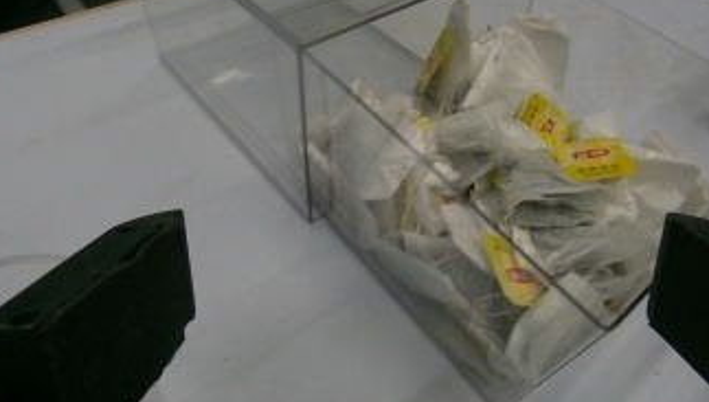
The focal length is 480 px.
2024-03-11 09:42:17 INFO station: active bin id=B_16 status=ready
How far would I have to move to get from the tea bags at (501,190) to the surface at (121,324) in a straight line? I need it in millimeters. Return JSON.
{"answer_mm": 160}
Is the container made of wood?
No, it is made of clear, see-through material.
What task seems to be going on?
Picking tea bags from a clear bin
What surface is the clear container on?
A white tabletop
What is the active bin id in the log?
B_16
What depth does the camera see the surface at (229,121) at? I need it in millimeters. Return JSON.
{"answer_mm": 281}
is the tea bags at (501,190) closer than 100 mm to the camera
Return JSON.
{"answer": false}
